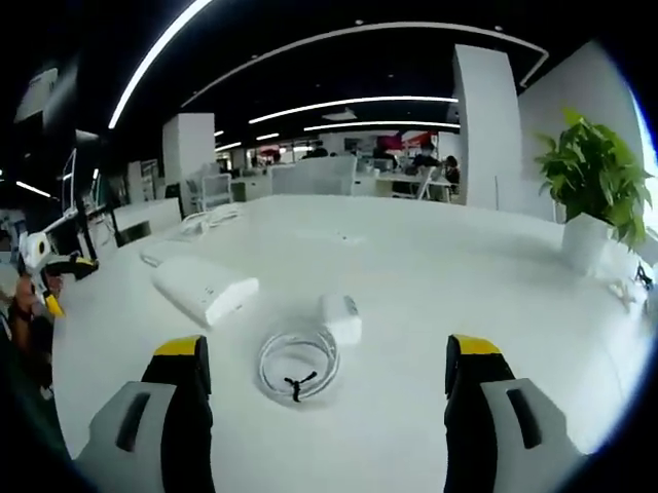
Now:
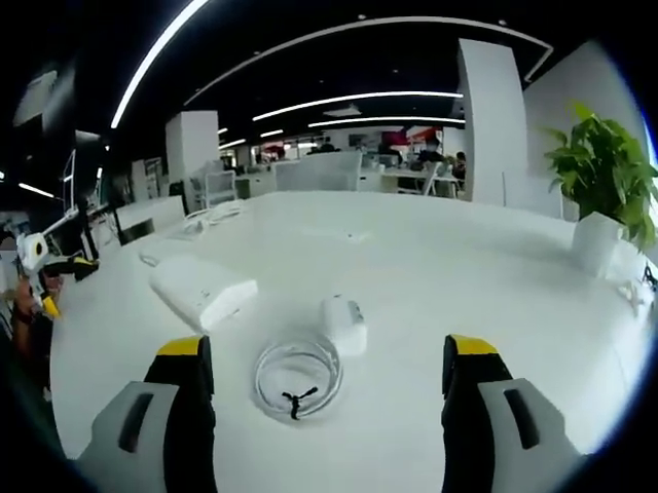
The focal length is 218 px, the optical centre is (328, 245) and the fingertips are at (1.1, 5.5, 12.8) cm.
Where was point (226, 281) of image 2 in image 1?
[228, 280]
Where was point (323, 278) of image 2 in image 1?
[319, 278]
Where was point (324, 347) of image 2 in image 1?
[323, 336]
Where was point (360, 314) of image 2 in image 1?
[354, 307]
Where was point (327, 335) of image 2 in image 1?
[325, 326]
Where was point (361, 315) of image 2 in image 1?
[355, 308]
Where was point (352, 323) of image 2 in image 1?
[347, 315]
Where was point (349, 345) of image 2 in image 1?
[345, 334]
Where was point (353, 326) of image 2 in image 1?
[348, 317]
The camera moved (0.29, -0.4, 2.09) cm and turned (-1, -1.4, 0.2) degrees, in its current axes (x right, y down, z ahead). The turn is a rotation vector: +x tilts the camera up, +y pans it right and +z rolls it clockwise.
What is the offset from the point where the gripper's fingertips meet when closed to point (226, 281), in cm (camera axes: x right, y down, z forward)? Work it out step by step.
Same point in image 1: (228, 280)
Lens distortion: small
Without the rotation = (228, 280) rotated by (1, 1.4, -0.2) degrees = (235, 276)
Disparity in x = 235 - 226 = 9 px, too small to triangulate
Estimated depth: about 24.1 cm
Right of the camera: about -12.3 cm
Down from the camera: about 4.4 cm
Offset = (right, down, depth) - fingertips = (-12.3, 4.4, 24.1) - (1.1, 5.5, 12.8) = (-13.4, -1.1, 11.3) cm
If I closed now, would that point be between the fingertips? no
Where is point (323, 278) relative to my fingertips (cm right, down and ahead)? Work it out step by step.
Same point in image 1: (319, 278)
Lens distortion: small
Without the rotation = (319, 278) rotated by (1, 1.4, -0.2) degrees = (324, 274)
Disparity in y = 274 - 278 = -4 px, too small to triangulate
Estimated depth: about 29.3 cm
Right of the camera = (x - centre x) * depth / focal length = (323 - 328) * 29.3 / 218 = -0.7 cm
Down from the camera = (y - centre y) * depth / focal length = (278 - 245) * 29.3 / 218 = 4.4 cm
Offset = (right, down, depth) - fingertips = (-0.7, 4.4, 29.3) - (1.1, 5.5, 12.8) = (-1.8, -1.1, 16.5) cm
If I closed now, would that point be between the fingertips? no
